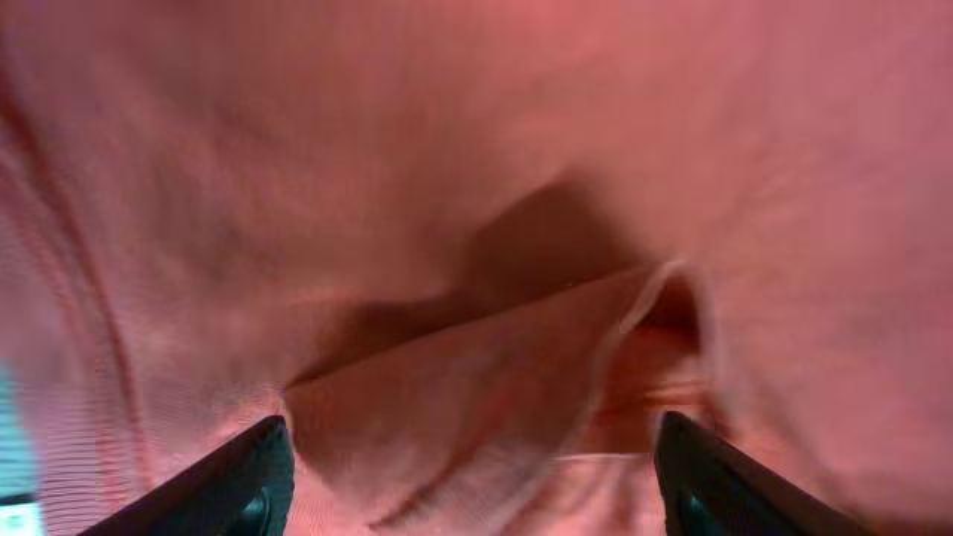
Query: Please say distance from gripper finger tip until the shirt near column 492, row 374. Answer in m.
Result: 0.024 metres.
